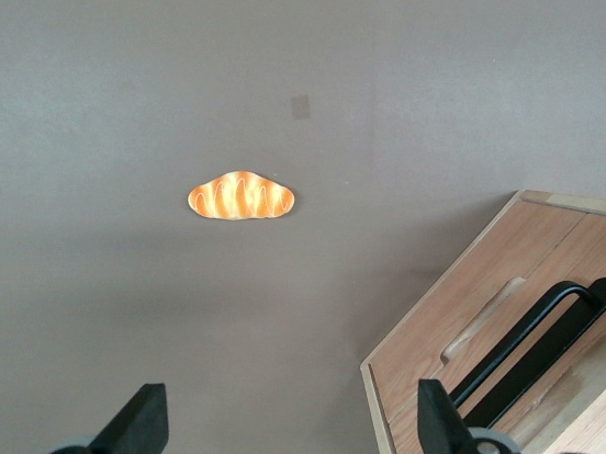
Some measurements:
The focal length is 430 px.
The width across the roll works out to 63mm.
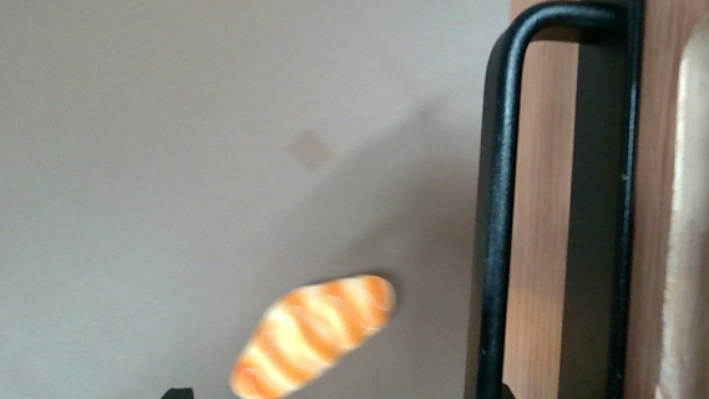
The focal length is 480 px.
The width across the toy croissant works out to 67mm.
